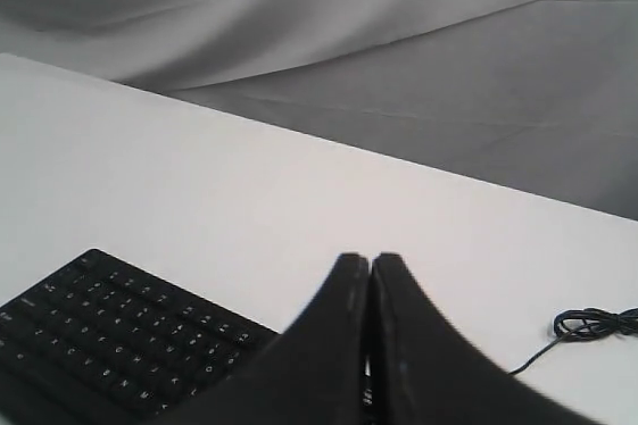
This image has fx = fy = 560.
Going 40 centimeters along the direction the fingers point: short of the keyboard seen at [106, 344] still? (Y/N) N
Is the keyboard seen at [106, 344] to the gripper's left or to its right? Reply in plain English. Left, I think.
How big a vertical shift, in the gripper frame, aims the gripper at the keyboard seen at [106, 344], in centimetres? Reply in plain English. You need 20.1 centimeters down.
